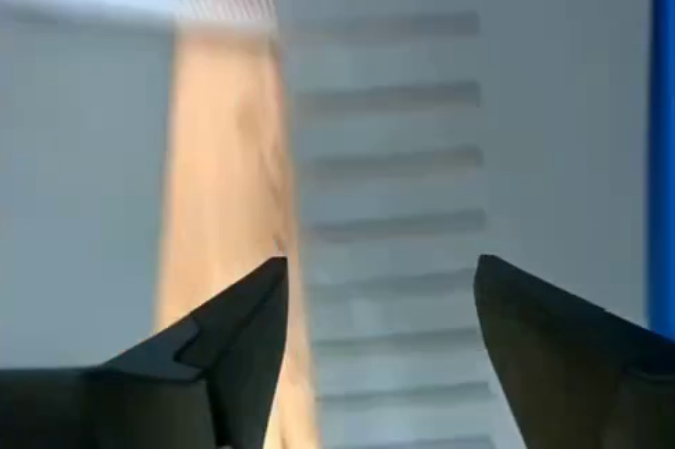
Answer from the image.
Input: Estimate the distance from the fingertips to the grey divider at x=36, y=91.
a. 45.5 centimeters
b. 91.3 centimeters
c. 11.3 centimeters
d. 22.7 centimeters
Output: d
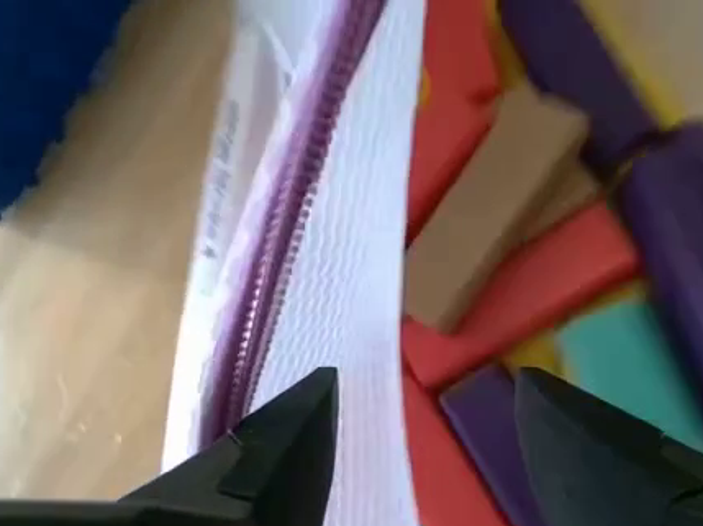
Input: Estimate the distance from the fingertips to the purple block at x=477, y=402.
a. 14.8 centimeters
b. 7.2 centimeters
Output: b
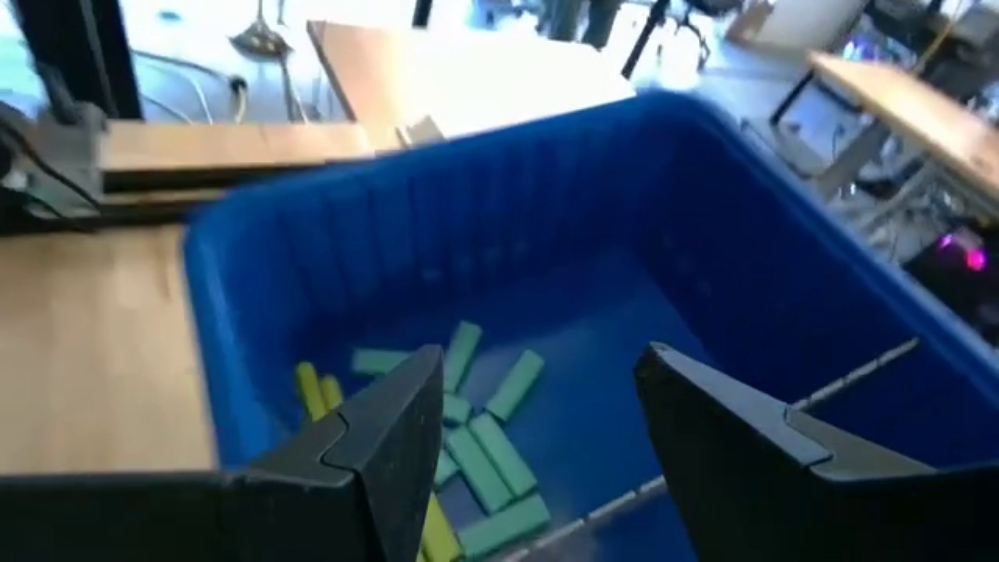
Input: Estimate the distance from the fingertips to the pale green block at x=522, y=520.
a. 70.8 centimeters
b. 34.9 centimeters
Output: b
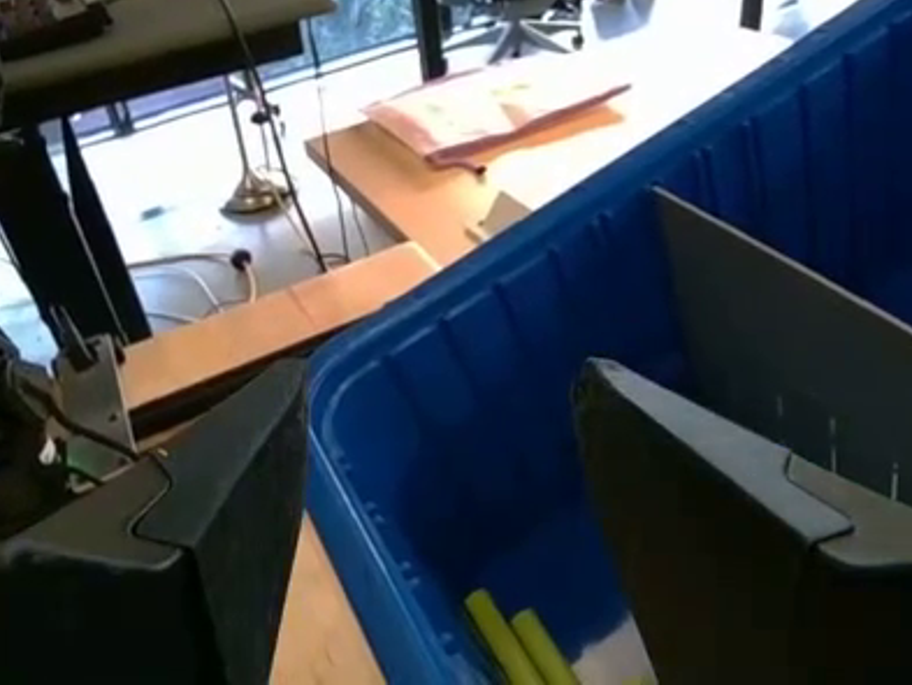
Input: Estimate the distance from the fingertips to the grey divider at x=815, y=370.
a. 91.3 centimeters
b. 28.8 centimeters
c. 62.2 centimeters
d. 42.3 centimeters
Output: b
